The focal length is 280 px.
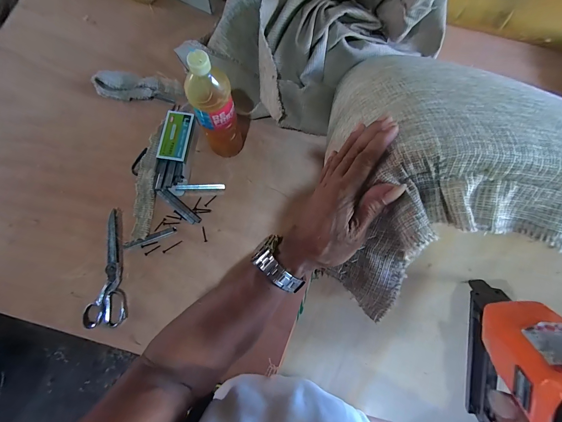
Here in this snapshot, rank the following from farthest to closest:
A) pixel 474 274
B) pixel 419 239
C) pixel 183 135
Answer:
pixel 183 135, pixel 474 274, pixel 419 239

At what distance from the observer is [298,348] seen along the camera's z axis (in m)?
0.452

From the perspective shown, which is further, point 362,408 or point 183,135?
point 183,135

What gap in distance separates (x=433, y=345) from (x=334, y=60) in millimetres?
620

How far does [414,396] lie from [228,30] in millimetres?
843

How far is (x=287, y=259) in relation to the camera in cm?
29.7

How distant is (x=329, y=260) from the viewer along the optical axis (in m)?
0.291

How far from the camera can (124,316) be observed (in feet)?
1.899

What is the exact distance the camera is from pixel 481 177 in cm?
26.1

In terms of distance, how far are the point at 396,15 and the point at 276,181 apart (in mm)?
450

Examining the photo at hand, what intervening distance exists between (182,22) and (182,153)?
42.7 cm

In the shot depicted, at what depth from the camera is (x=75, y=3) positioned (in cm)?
73.8

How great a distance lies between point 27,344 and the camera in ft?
3.680

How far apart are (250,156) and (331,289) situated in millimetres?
411

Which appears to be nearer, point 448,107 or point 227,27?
point 448,107

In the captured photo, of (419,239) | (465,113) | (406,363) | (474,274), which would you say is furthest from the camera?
(406,363)

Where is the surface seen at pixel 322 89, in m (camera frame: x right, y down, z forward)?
(0.091, -0.267, 0.616)

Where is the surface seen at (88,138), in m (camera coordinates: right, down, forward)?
(-0.471, -0.177, 0.685)

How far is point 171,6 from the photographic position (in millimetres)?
761

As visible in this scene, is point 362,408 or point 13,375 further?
point 13,375

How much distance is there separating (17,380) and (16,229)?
0.859 m

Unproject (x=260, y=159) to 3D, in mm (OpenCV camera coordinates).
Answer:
(-49, -125, 683)

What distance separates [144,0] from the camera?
731mm
